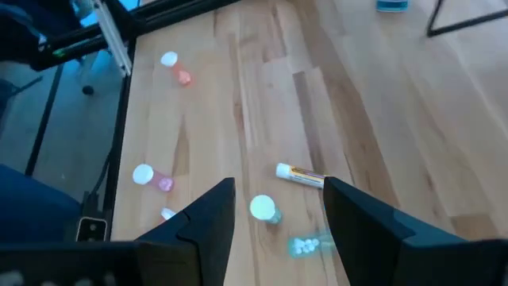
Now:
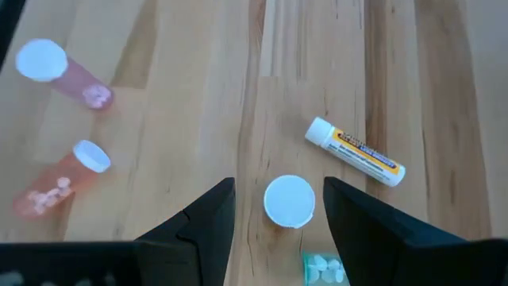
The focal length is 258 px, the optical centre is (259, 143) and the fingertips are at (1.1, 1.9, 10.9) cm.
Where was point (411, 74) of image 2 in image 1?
[330, 123]
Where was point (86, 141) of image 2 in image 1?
[165, 208]
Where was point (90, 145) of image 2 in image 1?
[167, 210]
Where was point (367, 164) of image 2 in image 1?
[312, 181]
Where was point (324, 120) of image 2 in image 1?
[284, 163]
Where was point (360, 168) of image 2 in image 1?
[311, 184]
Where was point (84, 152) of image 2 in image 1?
[166, 213]
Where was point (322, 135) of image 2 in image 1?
[284, 172]
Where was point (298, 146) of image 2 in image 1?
[274, 181]
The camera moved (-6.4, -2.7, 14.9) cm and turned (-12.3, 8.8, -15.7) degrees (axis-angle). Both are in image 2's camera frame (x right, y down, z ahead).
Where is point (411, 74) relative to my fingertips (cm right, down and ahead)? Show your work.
Same point in image 1: (330, 123)
Lens distortion: small
Without the rotation = (330, 123) rotated by (12.3, -8.8, 15.7) degrees = (301, 83)
Disparity in x = 301 - 411 = -110 px
Pixels from centre = 301 - 259 = 42 px
Depth = (focal length · move right - pixels from centre · move ahead) / disparity = (258 · (-6.4) - 42 · 14.9) / (-110) = (-1651.2 - 625.8) / (-110) = -2277 / (-110) = 20.7 cm
Right of the camera ≈ 12.4 cm
Down from the camera ≈ -5.6 cm
From the fingertips = (right, down, depth) - fingertips = (12.4, -5.6, 20.7) - (1.1, 1.9, 10.9) = (11.3, -7.5, 9.8) cm
Between the fingers? no
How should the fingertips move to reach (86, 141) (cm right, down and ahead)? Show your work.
Same point in image 1: (165, 208)
Lens distortion: small, but the shift is too small to rely on once the turn is undone
Depth ≈ 18.5 cm
Right of the camera ≈ -12.6 cm
Down from the camera ≈ -0.1 cm
From the fingertips = (right, down, depth) - fingertips = (-12.6, -0.1, 18.5) - (1.1, 1.9, 10.9) = (-13.7, -2.0, 7.6) cm
Between the fingers? no
